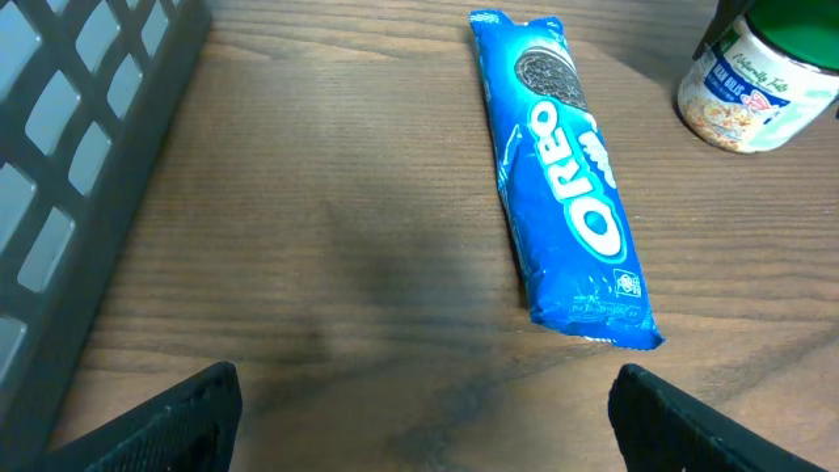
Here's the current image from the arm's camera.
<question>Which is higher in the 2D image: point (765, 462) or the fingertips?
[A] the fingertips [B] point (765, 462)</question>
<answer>[A] the fingertips</answer>
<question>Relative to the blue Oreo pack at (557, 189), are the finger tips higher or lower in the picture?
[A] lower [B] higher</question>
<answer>[A] lower</answer>
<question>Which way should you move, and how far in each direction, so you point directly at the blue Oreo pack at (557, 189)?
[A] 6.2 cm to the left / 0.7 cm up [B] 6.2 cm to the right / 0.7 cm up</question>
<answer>[B] 6.2 cm to the right / 0.7 cm up</answer>
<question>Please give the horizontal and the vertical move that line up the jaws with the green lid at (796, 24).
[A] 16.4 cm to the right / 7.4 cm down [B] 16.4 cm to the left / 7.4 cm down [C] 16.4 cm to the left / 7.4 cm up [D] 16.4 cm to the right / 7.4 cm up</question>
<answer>[D] 16.4 cm to the right / 7.4 cm up</answer>
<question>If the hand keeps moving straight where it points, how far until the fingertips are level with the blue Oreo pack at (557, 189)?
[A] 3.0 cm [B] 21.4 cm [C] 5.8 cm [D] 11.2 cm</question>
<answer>[D] 11.2 cm</answer>
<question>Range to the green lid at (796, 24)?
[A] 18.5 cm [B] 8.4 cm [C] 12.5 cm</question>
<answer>[A] 18.5 cm</answer>
